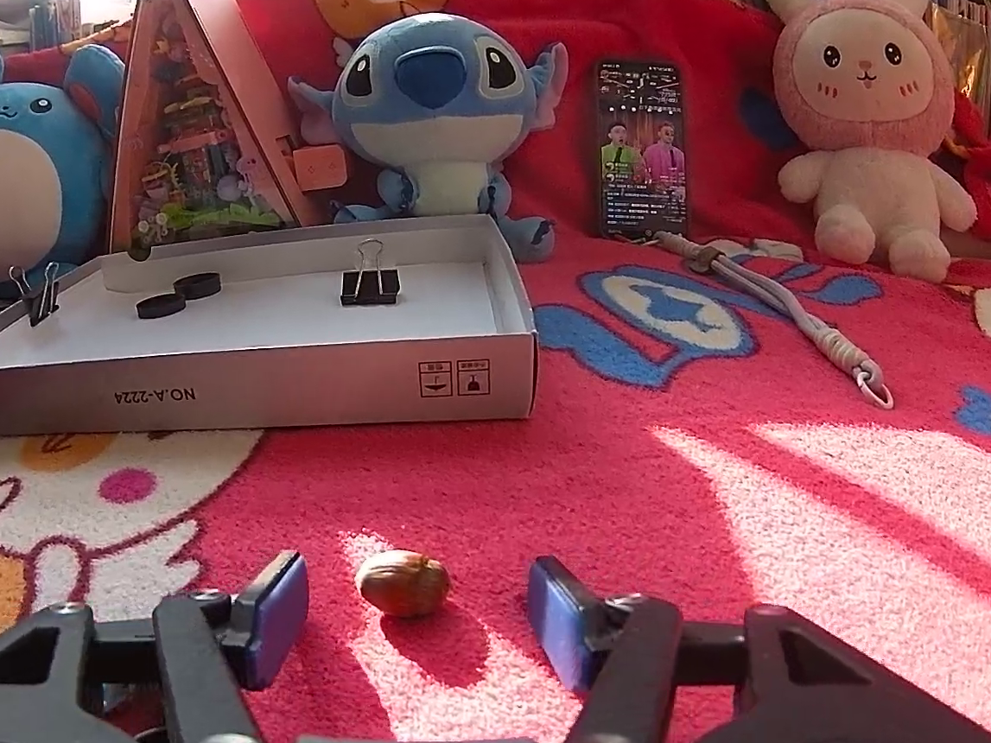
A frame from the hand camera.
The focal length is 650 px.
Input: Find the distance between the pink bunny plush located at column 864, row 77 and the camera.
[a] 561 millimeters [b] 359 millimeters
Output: b
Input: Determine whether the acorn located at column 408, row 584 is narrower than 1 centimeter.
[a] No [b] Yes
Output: a
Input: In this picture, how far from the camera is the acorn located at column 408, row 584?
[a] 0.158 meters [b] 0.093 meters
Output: a
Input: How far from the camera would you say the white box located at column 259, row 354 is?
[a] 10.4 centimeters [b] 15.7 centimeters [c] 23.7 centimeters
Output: c
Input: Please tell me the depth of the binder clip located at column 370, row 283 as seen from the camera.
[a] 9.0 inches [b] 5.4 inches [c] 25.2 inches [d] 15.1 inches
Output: d
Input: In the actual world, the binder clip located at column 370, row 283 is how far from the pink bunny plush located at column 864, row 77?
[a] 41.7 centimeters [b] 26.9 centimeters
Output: a
